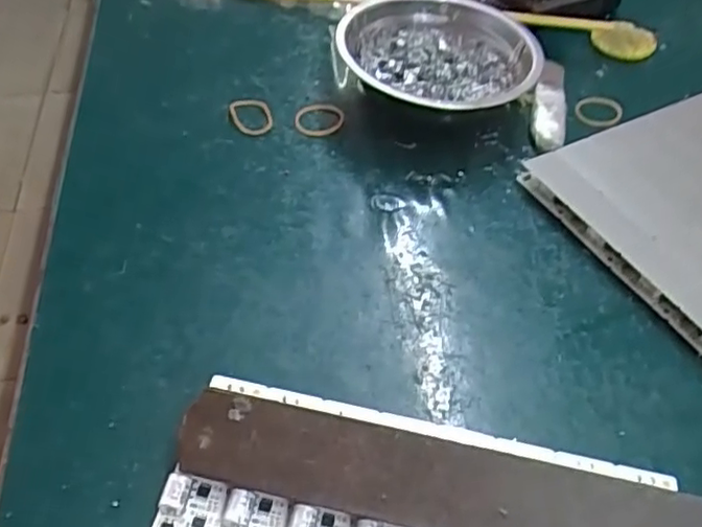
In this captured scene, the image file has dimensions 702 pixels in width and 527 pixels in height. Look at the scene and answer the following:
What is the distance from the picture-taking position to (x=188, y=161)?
1.324ft

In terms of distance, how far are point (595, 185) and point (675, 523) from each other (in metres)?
0.190

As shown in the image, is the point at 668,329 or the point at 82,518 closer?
the point at 82,518

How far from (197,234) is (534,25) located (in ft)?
0.918

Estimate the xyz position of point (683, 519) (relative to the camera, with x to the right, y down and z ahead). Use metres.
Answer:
(0.121, 0.093, 0.243)

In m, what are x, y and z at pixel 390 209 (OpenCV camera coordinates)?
(0.022, -0.030, 0.373)

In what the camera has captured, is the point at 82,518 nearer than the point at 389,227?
Yes

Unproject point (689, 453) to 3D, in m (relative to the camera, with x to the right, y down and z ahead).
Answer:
(0.147, 0.082, 0.290)

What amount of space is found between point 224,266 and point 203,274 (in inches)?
0.45

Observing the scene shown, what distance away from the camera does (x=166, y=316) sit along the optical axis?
322mm

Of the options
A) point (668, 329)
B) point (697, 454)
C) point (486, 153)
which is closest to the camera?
point (697, 454)

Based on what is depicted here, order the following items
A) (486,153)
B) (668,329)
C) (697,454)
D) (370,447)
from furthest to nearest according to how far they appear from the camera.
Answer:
(486,153)
(668,329)
(697,454)
(370,447)

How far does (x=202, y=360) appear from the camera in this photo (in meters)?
0.306

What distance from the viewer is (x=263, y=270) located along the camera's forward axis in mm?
347

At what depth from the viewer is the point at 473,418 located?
29.3cm

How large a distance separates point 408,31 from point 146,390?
284 mm

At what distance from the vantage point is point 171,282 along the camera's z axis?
13.31 inches

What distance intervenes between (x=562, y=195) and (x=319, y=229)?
0.138 meters

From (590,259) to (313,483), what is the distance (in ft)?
0.641

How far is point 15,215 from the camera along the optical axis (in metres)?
1.346

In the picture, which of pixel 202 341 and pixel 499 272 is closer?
pixel 202 341

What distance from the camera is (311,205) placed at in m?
0.376

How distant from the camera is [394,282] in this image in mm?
340
